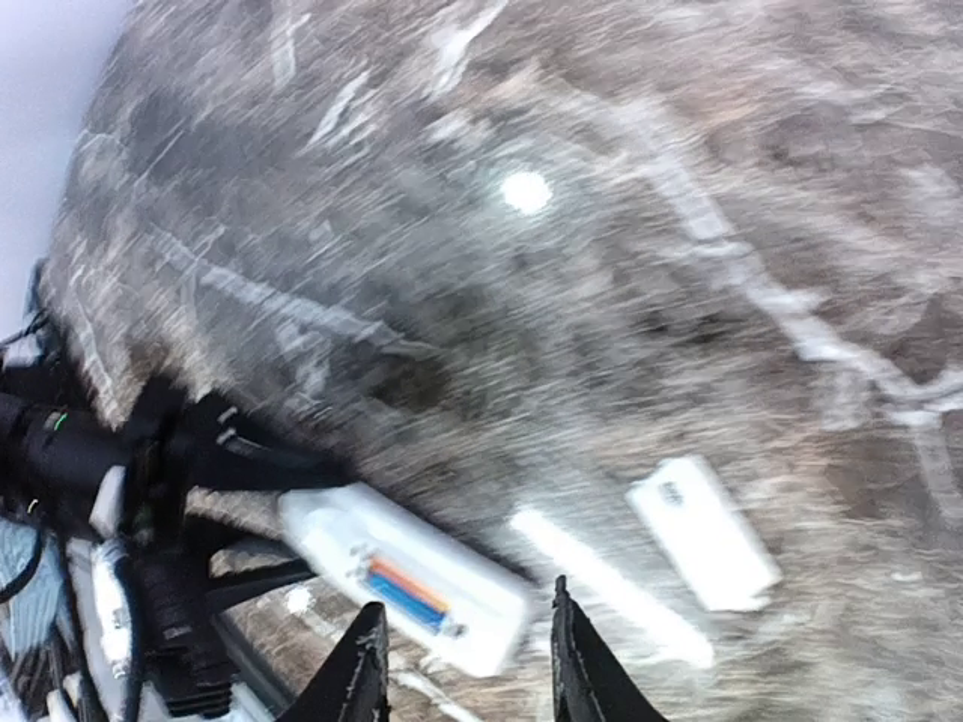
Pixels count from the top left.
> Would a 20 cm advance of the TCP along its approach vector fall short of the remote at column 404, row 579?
no
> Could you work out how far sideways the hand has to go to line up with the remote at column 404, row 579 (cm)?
left: 2.7
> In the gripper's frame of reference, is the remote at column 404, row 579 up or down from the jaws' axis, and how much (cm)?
down: 8.1
